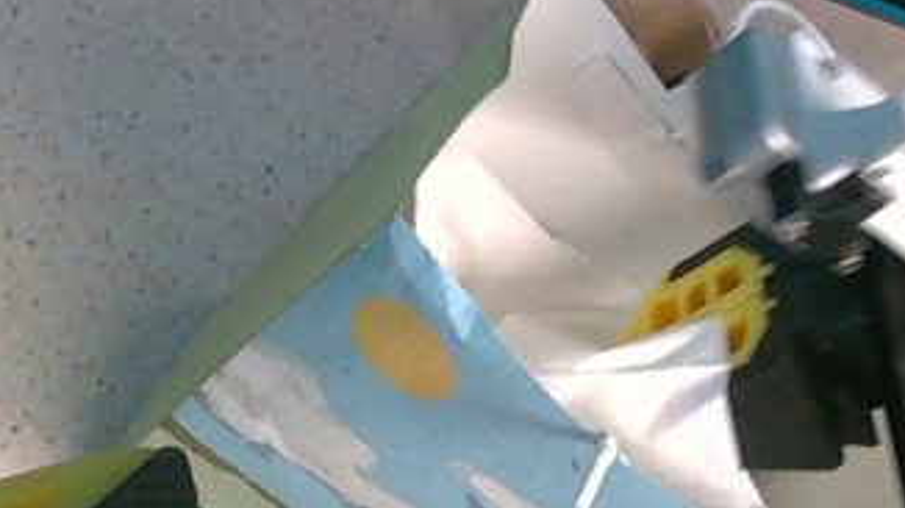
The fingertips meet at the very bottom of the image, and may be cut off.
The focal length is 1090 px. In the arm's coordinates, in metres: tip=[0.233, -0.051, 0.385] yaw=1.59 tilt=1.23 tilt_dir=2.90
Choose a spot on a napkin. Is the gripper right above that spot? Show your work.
Napkin: at (642, 403)
Going straight down, the gripper lands: below the picture
Error right in the picture ~ 0.124 m
Error up in the picture ~ 0.092 m
Picture right, in the arm's axes = (cos(yaw), sin(yaw)) = (cos(1.59), sin(1.59)) = (-0.019, 1.000)
Picture up, in the arm's axes = (-sin(yaw), cos(yaw)) = (-1.000, -0.019)
Move = error right * picture right + error up * picture up = 0.124 * (-0.019, 1.000) + 0.092 * (-1.000, -0.019) = (-0.094, 0.122) m
Target = tip + move = (0.233, -0.051) + (-0.094, 0.122) = (0.139, 0.071) m
Length of the move = sqrt((-0.094)**2 + 0.122**2) = 0.154 m
Lined up (within 0.02 m)? 0.154 >= 0.02, so no
